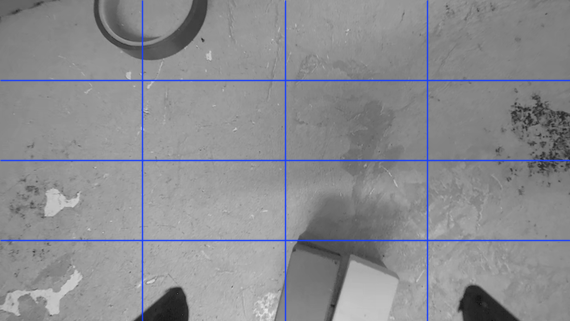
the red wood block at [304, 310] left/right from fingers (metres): left by 0.009
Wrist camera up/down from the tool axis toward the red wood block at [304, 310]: down
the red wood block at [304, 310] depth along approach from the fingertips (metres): 0.040
